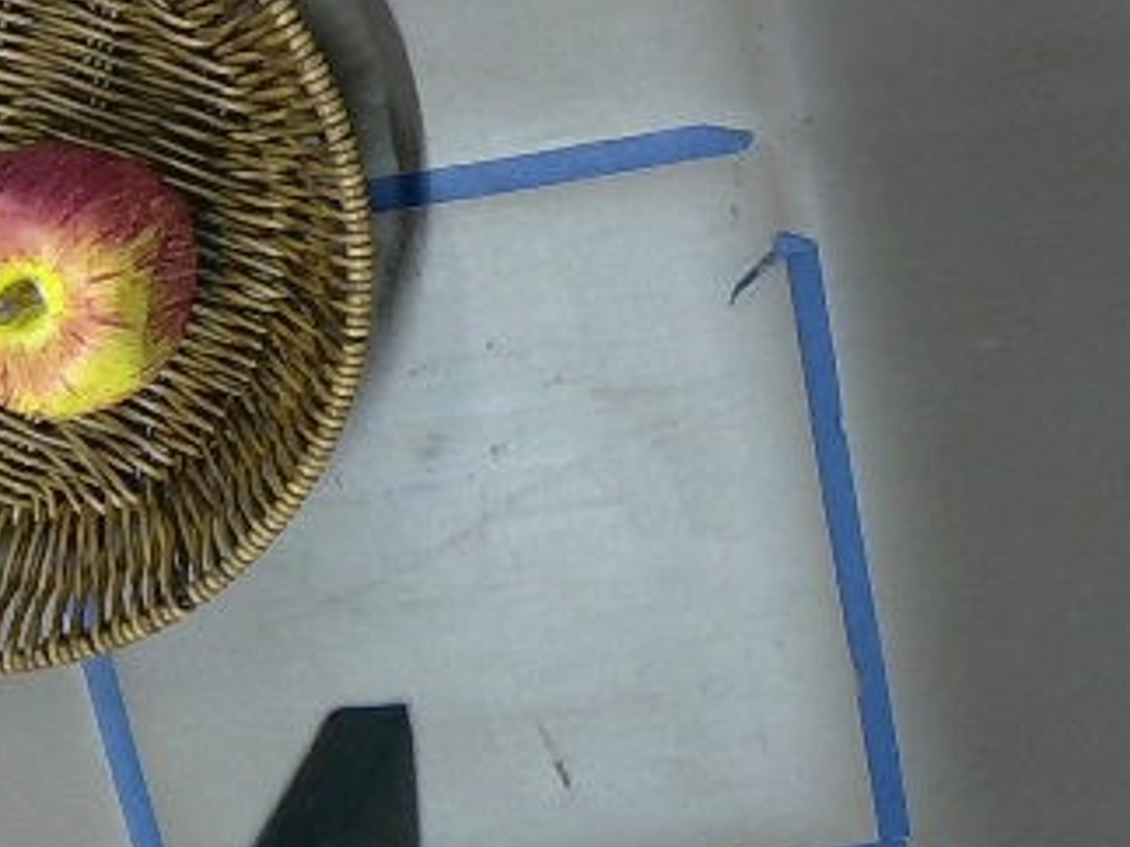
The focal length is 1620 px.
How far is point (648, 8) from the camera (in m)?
0.45
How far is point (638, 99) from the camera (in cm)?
45.9
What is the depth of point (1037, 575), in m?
0.49
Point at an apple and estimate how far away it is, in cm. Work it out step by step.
Position in the image: (54, 271)
Endpoints: (17, 412), (83, 147)
Size in the image = √((83 − 17)² + (412 − 147)²) = 273 px
Physical size ≈ 7.0 cm
Distance = focal length × physical size / size in the image = 1620 × 7.0 / 273 = 41.5 cm
